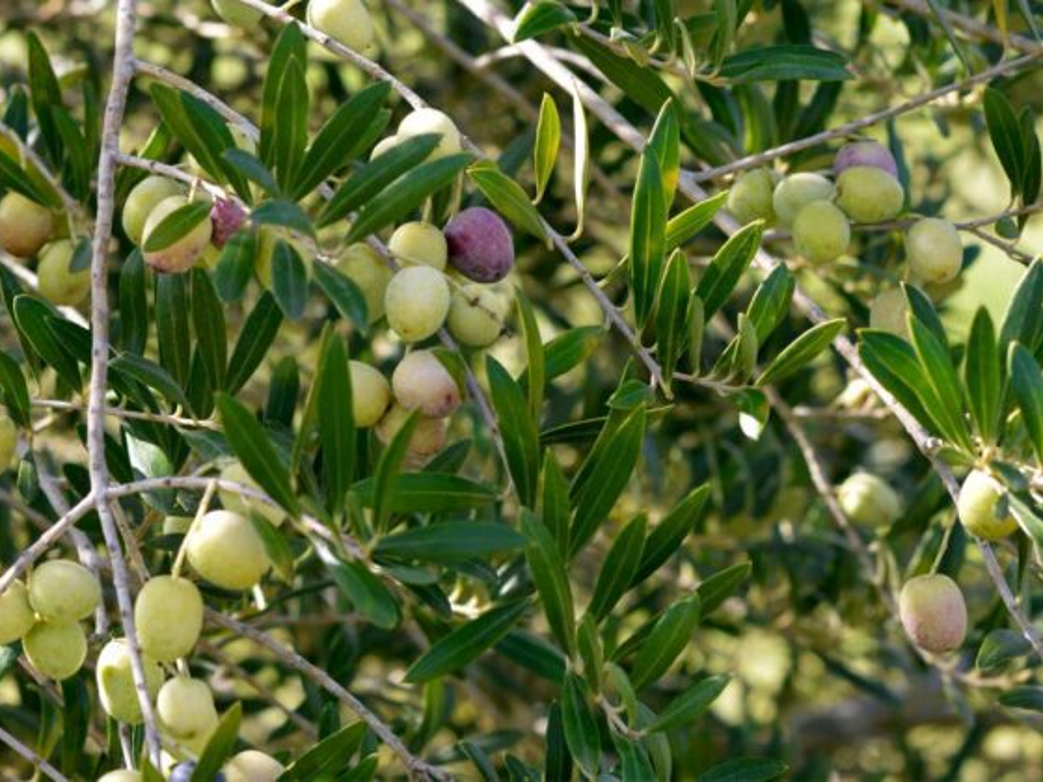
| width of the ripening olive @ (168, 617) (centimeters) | 1.6 |
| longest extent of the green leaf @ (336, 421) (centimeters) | 4.2 |
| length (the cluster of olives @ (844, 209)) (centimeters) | 6.9 |
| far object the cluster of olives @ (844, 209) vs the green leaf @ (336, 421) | cluster of olives |
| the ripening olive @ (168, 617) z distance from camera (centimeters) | 63.7 |
